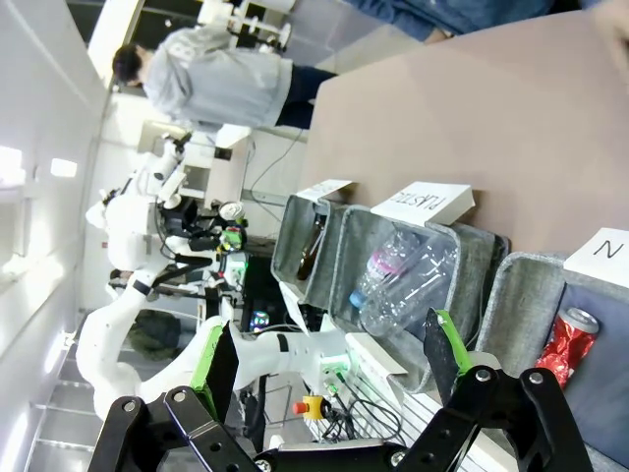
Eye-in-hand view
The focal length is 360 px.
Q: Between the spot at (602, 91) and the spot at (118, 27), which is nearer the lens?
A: the spot at (602, 91)
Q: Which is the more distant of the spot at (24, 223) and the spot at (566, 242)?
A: the spot at (24, 223)
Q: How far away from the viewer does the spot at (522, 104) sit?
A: ~41.6 cm
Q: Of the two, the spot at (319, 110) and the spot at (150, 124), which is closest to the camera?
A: the spot at (319, 110)
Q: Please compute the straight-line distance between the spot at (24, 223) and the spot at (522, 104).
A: ~360.5 cm
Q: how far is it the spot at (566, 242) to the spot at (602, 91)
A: ~19.2 cm
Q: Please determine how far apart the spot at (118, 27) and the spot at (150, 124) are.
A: ~174.4 cm
